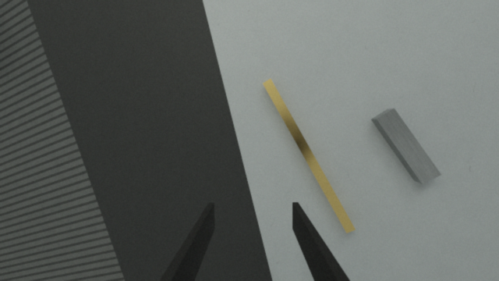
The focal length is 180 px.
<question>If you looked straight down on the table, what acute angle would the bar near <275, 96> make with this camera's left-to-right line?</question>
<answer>about 60°</answer>
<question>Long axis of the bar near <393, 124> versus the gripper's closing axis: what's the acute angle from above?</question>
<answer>about 56°</answer>
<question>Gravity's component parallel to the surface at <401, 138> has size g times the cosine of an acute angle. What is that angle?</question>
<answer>about 90°</answer>
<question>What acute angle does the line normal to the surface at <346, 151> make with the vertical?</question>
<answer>about 0°</answer>
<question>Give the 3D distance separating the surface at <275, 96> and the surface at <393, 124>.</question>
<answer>about 12 cm</answer>
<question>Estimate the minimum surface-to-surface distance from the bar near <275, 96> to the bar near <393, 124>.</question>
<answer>about 7 cm</answer>
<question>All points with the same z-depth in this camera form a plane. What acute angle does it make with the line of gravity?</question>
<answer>about 78°</answer>
